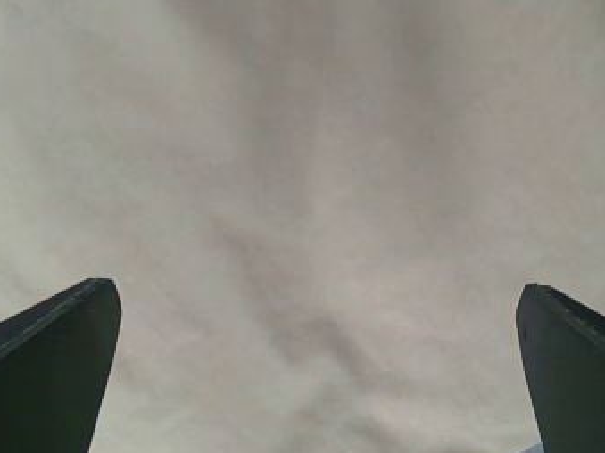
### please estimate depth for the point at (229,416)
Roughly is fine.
Roughly 302mm

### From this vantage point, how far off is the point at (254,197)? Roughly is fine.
Roughly 265mm

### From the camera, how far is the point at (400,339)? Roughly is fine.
Roughly 273mm

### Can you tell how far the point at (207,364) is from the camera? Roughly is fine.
Roughly 295mm

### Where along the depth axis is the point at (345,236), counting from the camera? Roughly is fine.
Roughly 263mm

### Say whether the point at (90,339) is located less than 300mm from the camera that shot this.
Yes

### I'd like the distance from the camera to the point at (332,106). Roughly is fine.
Roughly 247mm

